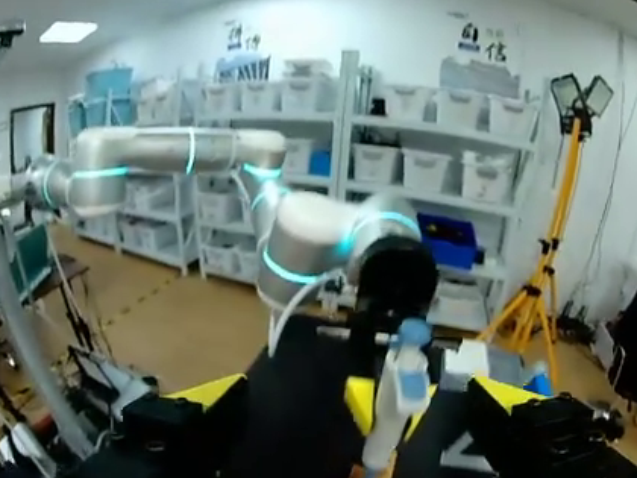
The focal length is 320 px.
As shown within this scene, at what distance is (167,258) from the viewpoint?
281.2cm

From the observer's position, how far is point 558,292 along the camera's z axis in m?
2.025

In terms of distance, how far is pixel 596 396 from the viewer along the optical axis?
126.8 cm

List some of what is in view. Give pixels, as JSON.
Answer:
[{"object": "pipette", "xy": [398, 390]}]

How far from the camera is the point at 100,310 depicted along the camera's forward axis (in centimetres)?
210.9

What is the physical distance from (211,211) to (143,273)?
1.038 meters

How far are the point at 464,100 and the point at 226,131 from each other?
4.831 feet

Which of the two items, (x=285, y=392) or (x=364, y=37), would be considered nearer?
(x=285, y=392)

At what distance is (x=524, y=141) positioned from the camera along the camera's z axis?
1504 mm

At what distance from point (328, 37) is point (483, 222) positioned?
1896mm

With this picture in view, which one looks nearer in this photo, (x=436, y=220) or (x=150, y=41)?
(x=436, y=220)

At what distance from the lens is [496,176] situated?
1587mm

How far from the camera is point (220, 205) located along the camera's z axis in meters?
2.333

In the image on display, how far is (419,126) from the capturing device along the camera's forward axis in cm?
169.4

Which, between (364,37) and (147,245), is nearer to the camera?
(364,37)

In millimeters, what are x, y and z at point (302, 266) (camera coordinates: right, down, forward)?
(-21, 36, 427)

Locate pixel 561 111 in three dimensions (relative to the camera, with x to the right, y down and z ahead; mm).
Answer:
(1511, -873, 1495)

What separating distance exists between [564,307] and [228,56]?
368.3 cm
